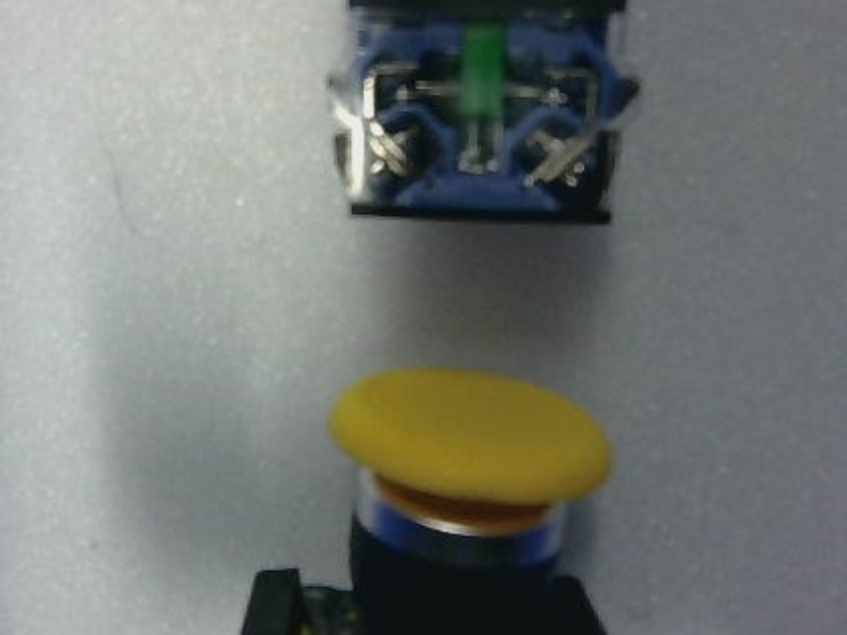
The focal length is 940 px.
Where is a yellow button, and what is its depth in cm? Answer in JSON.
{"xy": [480, 437], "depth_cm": 13.3}
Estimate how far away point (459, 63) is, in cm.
11.5
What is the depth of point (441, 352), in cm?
15.5
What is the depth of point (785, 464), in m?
0.156
